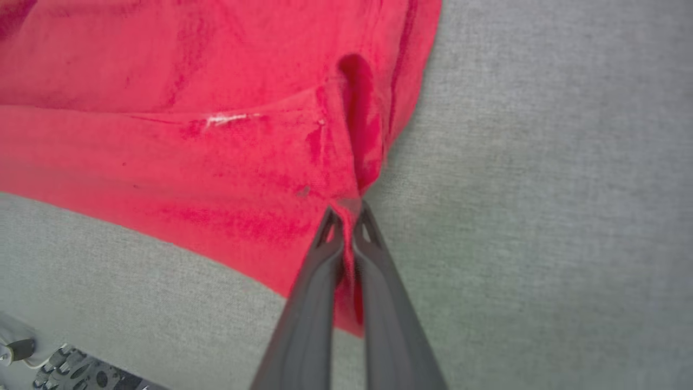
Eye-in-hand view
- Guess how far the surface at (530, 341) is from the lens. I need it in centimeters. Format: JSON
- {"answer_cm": 11.8}
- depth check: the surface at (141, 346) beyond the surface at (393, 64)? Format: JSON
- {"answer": true}
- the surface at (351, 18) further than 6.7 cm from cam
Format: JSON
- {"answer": true}
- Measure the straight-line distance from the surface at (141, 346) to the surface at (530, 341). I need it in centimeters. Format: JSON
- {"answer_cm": 22.1}
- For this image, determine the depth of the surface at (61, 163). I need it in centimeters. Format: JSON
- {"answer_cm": 16.0}
